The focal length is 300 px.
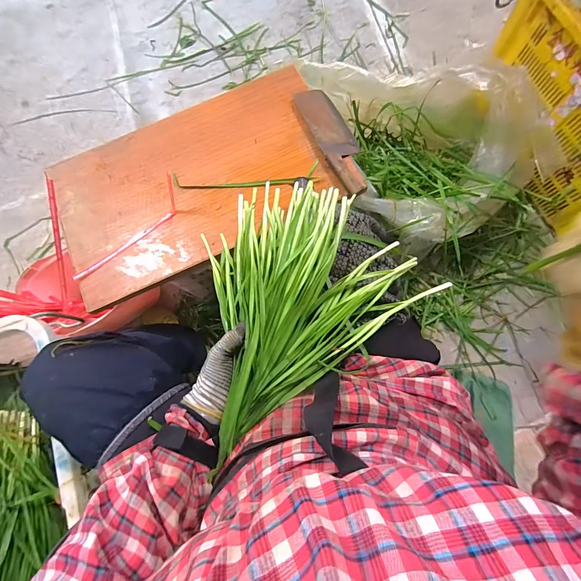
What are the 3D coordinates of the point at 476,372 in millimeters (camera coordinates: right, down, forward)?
(506, 223, 819)

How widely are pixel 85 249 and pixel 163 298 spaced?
0.325 metres

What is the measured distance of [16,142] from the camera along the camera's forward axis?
3.505ft

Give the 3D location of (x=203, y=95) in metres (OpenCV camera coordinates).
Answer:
(-0.312, -0.703, 1.080)

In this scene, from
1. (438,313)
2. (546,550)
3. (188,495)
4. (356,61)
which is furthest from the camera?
(356,61)

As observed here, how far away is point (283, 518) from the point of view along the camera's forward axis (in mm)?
179

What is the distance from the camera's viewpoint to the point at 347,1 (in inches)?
46.82

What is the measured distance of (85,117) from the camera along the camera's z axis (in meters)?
1.073

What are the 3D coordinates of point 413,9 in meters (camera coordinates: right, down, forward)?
(0.488, -1.118, 1.195)

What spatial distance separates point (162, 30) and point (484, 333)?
1.596 m

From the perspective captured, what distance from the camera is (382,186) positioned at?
0.673 metres

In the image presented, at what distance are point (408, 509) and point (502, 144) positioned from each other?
879mm

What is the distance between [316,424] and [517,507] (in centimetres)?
14.9

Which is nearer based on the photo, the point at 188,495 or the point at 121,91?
the point at 188,495

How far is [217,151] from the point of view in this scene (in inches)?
25.82

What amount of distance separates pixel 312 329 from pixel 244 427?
0.456 feet

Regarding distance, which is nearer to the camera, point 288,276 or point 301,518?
point 301,518

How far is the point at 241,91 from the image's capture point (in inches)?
27.69

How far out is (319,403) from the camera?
0.297 metres

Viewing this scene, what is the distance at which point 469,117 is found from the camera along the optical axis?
0.917 meters

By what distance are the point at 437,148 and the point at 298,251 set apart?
32.04 inches

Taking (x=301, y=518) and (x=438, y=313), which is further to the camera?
(x=438, y=313)

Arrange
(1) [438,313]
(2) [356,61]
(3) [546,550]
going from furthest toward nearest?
1. (2) [356,61]
2. (1) [438,313]
3. (3) [546,550]
